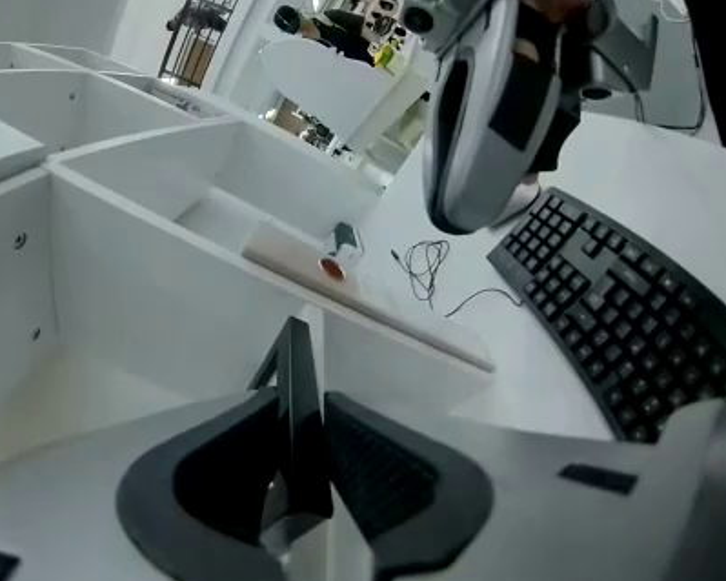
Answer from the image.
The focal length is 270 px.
<question>Can you estimate how far pixel 481,379 is from pixel 539,228? Give it in inches.</question>
<answer>7.8 inches</answer>
<question>So how far away from us is pixel 539,228 in this picture? Give it in inches.</question>
<answer>13.0 inches</answer>
<question>For this image, determine the depth of pixel 481,379. Give it in inches.</question>
<answer>12.6 inches</answer>
<question>Pixel 179,341 is how far from the camera? Give it in inches.</question>
<answer>8.5 inches</answer>
<question>How much farther off is pixel 352,142 than pixel 339,93? Give it in inches.</question>
<answer>19.4 inches</answer>
<question>Of pixel 403,352 and pixel 366,152, which is a longer way from the camera?</question>
<answer>pixel 366,152</answer>
